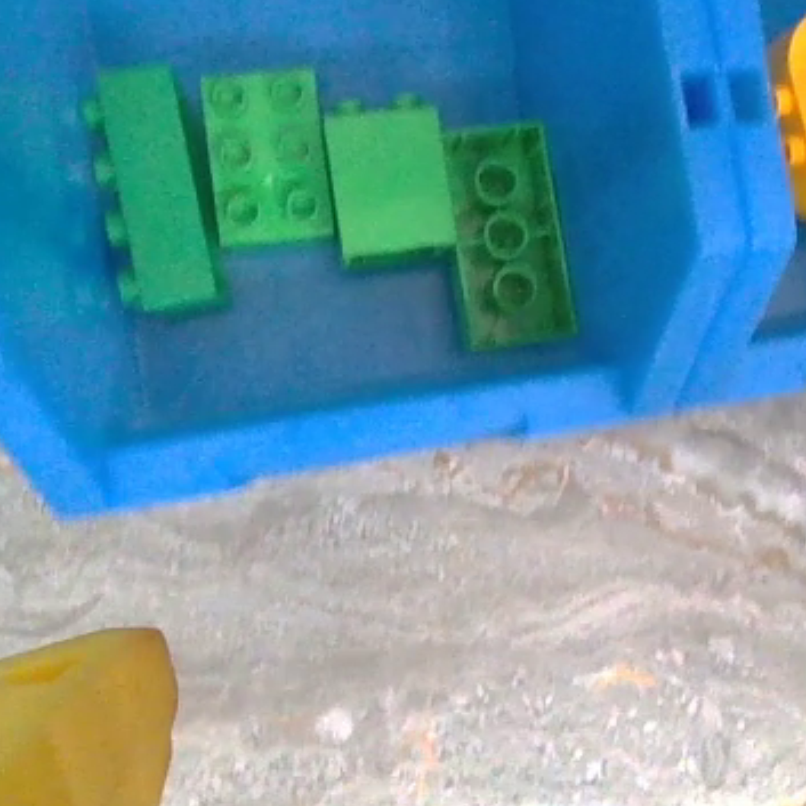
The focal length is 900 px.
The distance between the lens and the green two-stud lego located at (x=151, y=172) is 23.4 centimetres.
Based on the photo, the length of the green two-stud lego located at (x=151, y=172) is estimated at 6.5 centimetres.
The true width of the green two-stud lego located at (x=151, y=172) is 2.3 centimetres.
